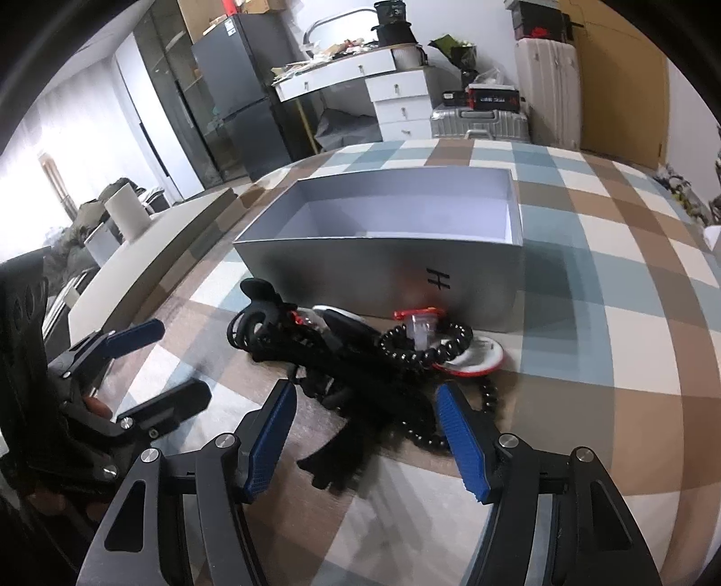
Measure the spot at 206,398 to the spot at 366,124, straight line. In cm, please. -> The spot at 206,398 and the spot at 366,124 are 191 cm apart.
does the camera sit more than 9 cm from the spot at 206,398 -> yes
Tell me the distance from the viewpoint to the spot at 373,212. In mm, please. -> In camera coordinates, the spot at 373,212 has a depth of 229 mm.
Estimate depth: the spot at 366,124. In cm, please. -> The distance from the camera to the spot at 366,124 is 153 cm.
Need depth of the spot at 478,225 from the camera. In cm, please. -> The spot at 478,225 is at a depth of 20 cm.
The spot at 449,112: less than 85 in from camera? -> yes
